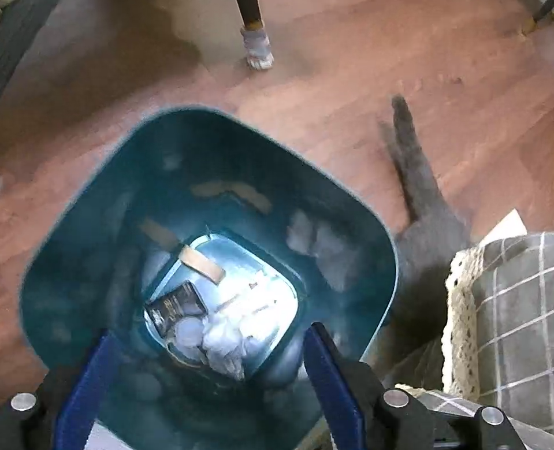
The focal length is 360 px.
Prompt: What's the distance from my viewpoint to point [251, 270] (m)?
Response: approximately 0.499 m

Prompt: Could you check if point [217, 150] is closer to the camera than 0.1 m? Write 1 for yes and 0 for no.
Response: 0

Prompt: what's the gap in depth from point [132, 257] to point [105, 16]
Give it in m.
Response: approximately 0.258 m

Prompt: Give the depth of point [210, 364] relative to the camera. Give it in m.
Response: approximately 0.441 m

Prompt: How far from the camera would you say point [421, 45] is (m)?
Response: approximately 0.692 m

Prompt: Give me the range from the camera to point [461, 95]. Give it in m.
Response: approximately 0.661 m

